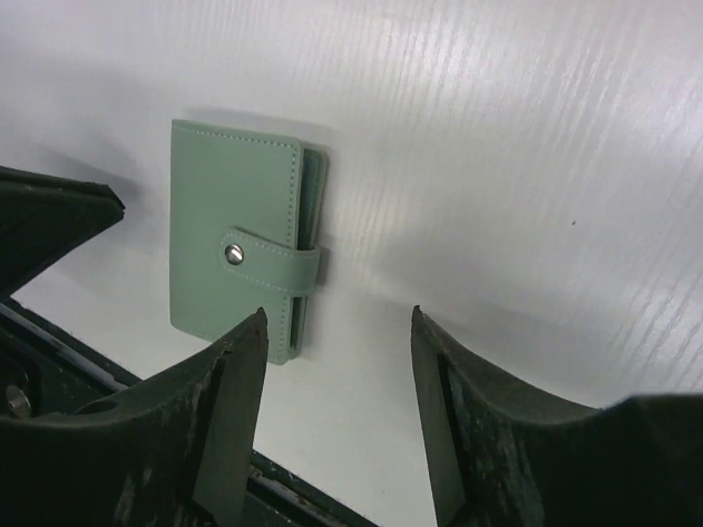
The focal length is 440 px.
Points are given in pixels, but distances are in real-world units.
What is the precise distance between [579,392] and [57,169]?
30.5 centimetres

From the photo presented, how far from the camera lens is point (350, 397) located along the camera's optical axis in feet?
0.700

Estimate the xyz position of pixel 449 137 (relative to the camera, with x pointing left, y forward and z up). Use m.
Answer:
(-0.037, 0.164, 0.047)

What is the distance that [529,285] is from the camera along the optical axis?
0.540 ft

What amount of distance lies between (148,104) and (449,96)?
15.4 centimetres

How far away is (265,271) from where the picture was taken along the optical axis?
19.2cm

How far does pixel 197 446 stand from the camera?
8.5 cm

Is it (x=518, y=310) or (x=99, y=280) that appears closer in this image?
(x=518, y=310)

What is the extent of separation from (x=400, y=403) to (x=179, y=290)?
12.2 cm

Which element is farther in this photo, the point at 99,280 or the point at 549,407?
the point at 99,280

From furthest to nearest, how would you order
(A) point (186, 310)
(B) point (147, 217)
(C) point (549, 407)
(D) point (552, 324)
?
(B) point (147, 217), (A) point (186, 310), (D) point (552, 324), (C) point (549, 407)

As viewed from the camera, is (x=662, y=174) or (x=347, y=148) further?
(x=347, y=148)

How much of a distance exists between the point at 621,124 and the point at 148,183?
0.720 feet

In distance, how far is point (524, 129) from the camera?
0.501 feet

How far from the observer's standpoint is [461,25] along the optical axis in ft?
0.503

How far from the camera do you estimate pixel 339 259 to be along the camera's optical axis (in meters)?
0.197

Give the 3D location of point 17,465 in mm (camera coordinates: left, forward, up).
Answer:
(35, 45, -21)

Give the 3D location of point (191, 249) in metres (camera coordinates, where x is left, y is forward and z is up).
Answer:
(0.076, 0.209, 0.007)

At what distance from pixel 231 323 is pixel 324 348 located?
0.047 m

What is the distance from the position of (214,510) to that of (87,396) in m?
0.279

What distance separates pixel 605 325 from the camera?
15.7 cm

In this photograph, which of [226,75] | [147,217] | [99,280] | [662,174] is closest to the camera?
[662,174]

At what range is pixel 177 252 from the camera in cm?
21.4
